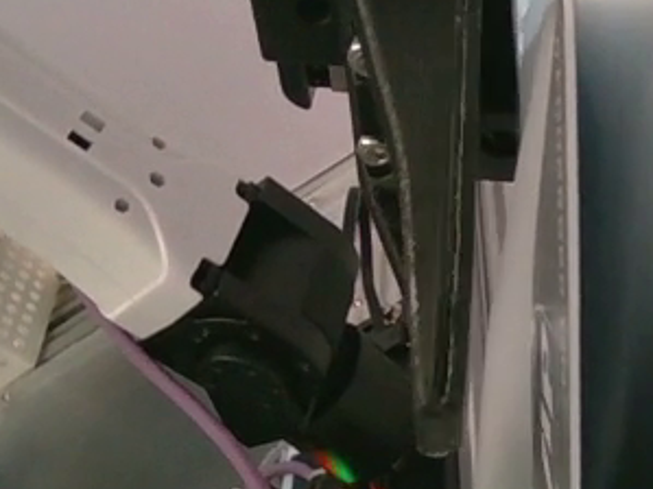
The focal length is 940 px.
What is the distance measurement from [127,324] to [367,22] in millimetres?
281

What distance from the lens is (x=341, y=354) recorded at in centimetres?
42.4

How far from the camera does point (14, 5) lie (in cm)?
70.0

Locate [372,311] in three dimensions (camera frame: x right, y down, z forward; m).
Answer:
(0.027, 0.037, 0.532)

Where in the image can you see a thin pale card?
(533, 365)

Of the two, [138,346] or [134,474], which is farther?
[134,474]

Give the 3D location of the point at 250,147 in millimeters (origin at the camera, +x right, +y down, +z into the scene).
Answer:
(-53, -73, 750)

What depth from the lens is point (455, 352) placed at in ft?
0.372

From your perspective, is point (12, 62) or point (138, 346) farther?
point (138, 346)

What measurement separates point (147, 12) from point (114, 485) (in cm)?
31.8

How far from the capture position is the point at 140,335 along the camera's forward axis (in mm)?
397

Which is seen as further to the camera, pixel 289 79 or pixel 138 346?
pixel 138 346

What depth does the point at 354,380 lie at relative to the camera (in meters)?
0.423

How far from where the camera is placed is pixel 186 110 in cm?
73.8

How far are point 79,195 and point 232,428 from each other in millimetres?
119

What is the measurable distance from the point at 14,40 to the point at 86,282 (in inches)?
3.56

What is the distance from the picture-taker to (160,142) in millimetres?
392

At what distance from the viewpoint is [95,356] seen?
2.691 feet
